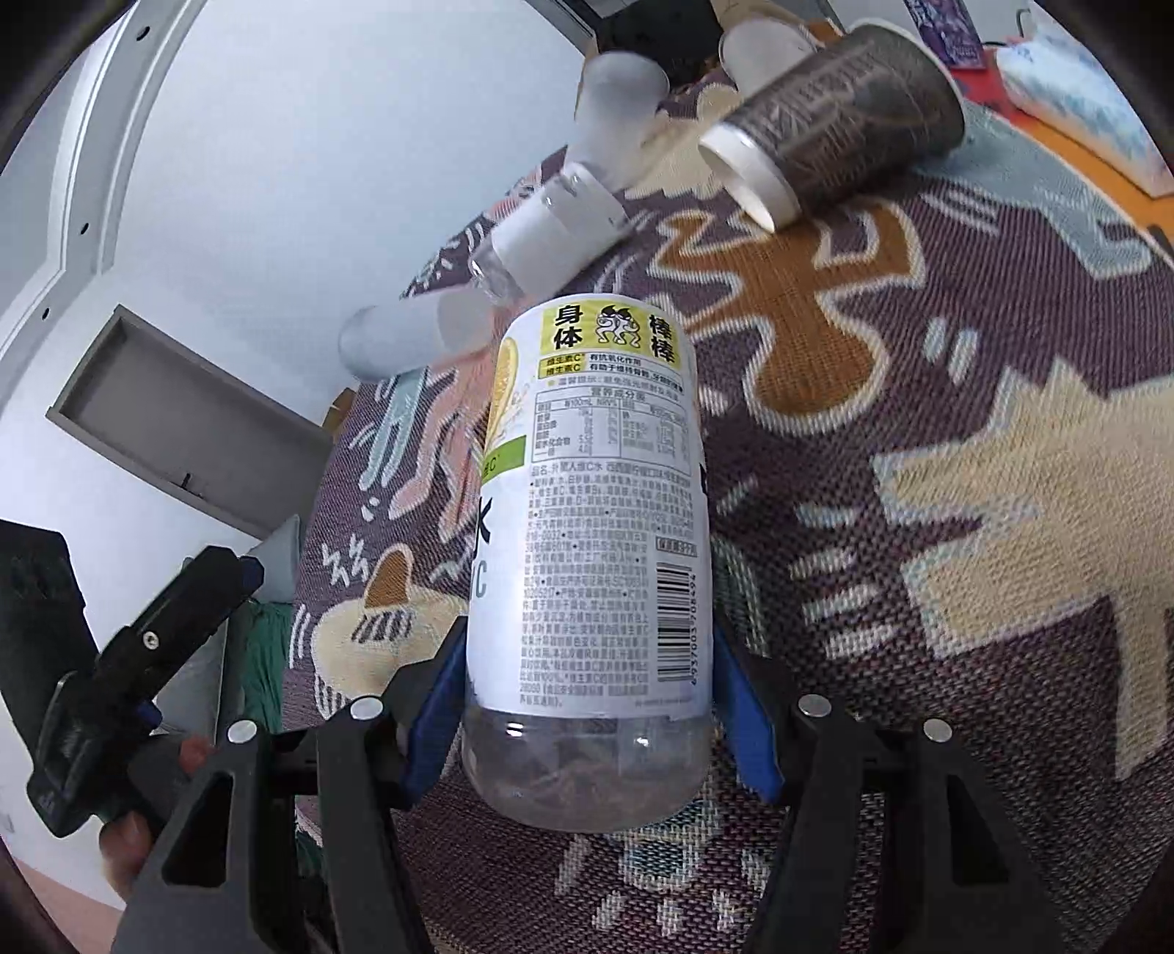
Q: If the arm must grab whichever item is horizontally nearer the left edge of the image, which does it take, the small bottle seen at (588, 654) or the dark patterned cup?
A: the small bottle
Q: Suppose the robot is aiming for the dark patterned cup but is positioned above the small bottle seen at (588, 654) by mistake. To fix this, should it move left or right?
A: right
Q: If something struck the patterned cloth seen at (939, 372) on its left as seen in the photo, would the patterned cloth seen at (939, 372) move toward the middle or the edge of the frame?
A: the edge
